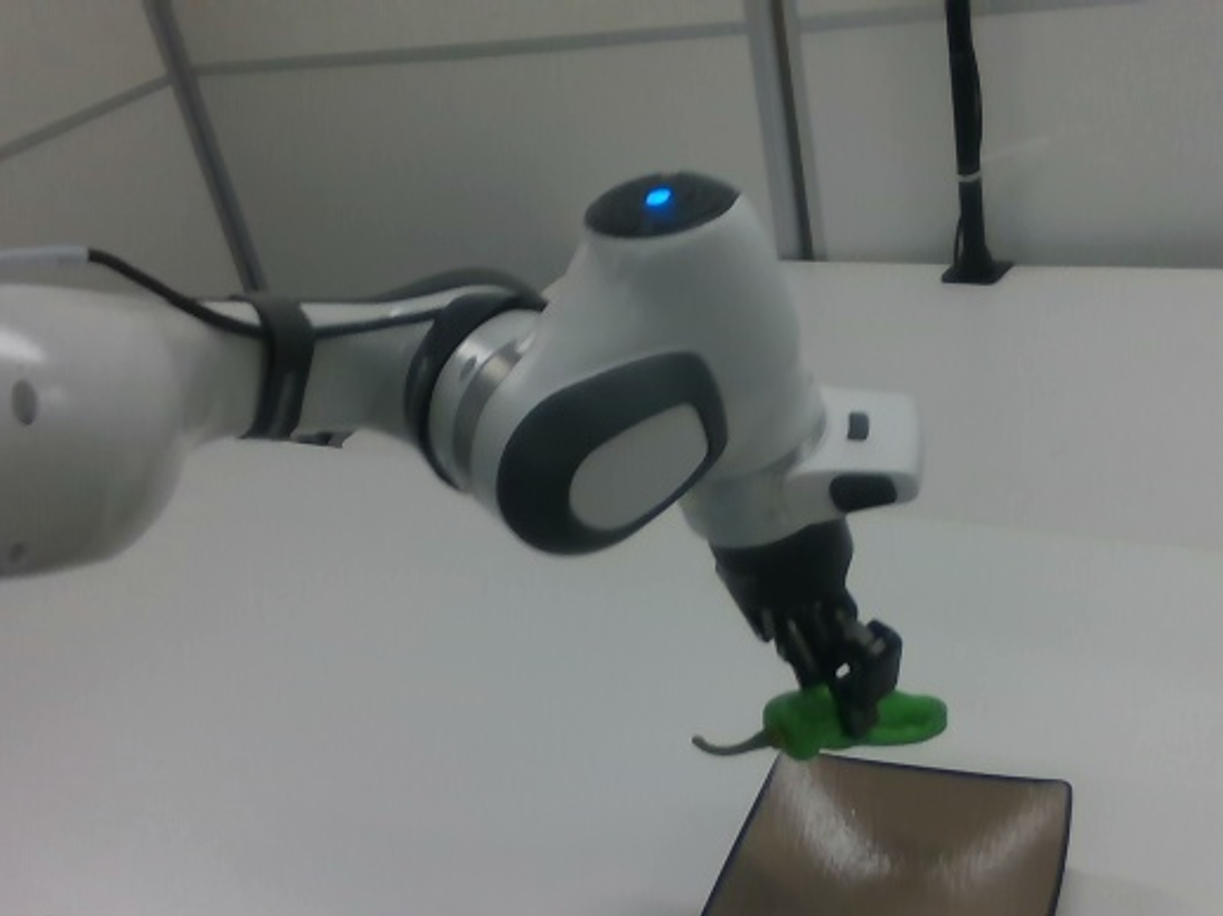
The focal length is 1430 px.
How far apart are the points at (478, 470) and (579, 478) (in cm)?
4.9
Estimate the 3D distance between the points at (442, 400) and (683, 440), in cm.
11.4
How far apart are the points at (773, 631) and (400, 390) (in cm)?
26.4
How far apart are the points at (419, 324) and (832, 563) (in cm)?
24.4
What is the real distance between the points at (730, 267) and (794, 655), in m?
0.294
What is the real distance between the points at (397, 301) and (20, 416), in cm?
24.6
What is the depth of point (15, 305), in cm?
49.6
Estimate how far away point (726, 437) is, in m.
0.672
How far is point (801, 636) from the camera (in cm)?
78.7
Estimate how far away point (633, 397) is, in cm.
61.8
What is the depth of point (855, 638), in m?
0.766
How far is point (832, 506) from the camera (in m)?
0.708
